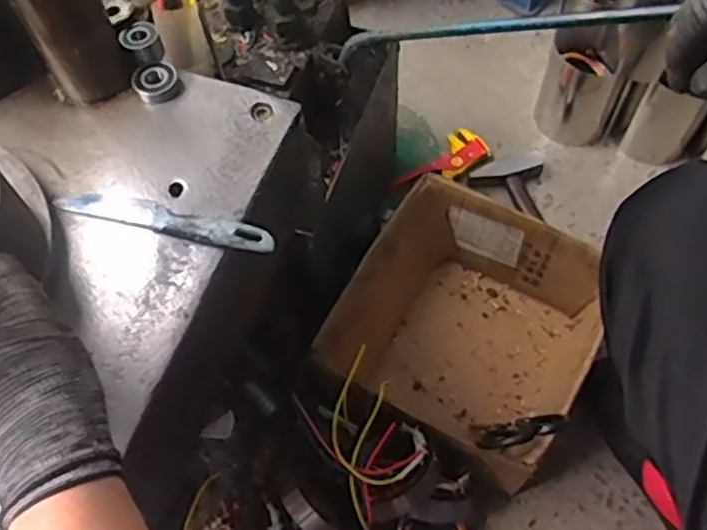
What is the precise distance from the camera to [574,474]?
89.9cm

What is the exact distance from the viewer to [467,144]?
113.9cm

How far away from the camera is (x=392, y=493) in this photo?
0.72 metres

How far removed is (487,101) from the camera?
1196 millimetres

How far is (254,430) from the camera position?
885mm

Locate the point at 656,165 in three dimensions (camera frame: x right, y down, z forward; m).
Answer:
(0.493, -0.162, 1.147)

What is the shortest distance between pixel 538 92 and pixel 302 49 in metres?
0.55

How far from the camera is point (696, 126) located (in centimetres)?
108.5

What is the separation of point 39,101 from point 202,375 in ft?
1.16

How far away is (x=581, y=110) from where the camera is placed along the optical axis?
1129 millimetres

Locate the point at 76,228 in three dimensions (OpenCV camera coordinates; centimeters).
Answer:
(-21.8, -2.9, 55.9)

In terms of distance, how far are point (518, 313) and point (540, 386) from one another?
0.11 metres

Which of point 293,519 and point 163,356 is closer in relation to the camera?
point 163,356

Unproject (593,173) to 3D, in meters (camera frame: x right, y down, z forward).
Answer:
(0.386, -0.147, 1.136)

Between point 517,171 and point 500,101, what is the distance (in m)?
0.17

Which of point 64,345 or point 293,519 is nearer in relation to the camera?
point 64,345

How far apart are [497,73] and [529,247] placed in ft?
1.40

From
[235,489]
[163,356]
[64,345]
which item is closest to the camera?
[64,345]

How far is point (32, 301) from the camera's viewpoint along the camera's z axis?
381 millimetres

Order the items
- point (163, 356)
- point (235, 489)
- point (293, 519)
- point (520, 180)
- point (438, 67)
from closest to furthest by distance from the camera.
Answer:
1. point (163, 356)
2. point (293, 519)
3. point (235, 489)
4. point (520, 180)
5. point (438, 67)

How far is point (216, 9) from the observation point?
31.41 inches

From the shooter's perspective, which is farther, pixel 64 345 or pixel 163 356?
pixel 163 356

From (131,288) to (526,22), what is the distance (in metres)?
0.39
